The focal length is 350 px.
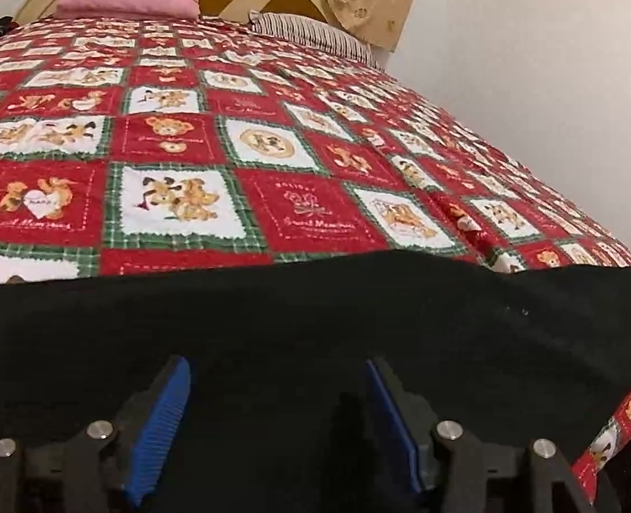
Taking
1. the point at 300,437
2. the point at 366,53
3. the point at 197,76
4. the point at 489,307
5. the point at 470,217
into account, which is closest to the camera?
the point at 300,437

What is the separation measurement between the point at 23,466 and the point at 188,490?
0.158ft

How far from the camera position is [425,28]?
172.9cm

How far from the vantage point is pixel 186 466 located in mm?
83

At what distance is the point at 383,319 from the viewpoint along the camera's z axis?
0.16 m

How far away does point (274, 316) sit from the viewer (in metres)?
0.14

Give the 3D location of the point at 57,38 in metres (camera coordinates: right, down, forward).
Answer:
(-0.549, -0.505, 0.495)

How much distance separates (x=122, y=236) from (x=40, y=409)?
0.341ft

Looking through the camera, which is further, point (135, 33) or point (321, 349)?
point (135, 33)

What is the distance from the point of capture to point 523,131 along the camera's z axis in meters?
1.49

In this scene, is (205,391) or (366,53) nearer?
(205,391)

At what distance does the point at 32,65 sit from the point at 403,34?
1.99 meters

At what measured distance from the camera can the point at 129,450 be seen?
5.8 centimetres

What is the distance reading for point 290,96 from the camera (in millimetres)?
450

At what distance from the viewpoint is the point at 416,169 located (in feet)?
1.28

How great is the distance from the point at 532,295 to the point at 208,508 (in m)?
0.25

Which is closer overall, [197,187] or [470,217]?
[197,187]

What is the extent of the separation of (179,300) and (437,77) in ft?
7.83

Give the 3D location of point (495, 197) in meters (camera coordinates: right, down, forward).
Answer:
(0.237, -0.078, 0.406)

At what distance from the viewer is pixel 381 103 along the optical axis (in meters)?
0.67

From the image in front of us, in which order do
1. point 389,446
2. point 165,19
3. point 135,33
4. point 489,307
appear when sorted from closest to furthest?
point 389,446
point 489,307
point 135,33
point 165,19

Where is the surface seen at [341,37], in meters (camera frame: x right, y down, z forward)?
(0.144, -0.986, 1.339)

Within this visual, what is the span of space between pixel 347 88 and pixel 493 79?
1520 millimetres
